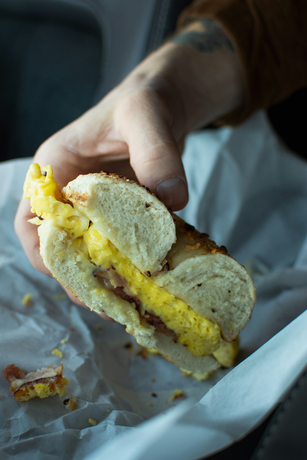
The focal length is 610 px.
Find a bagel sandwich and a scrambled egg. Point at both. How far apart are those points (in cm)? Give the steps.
Bagel sandwich: at (140, 265), depth ≈ 25.9 cm
Scrambled egg: at (112, 257), depth ≈ 25.7 cm
Gap in the image plane ≈ 1.2 cm
Depth gap = 25.9 − 25.7 = 0.2 cm
Total distance = √(gap in the image plane² + depth gap²) = √(1.2² + 0.2²) = 1.2 cm
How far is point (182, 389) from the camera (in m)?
0.30
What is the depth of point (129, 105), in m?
0.29
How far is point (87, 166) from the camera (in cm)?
31.9
